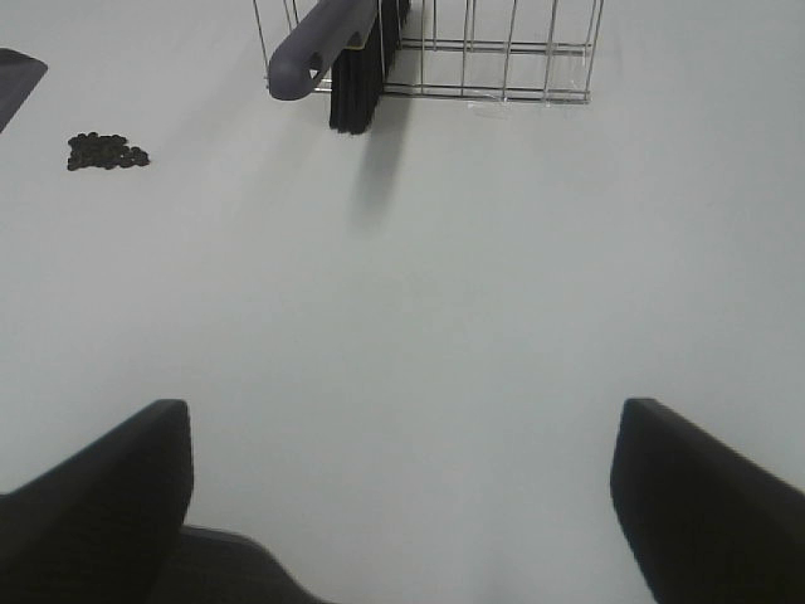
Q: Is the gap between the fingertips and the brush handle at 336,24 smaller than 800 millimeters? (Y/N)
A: Y
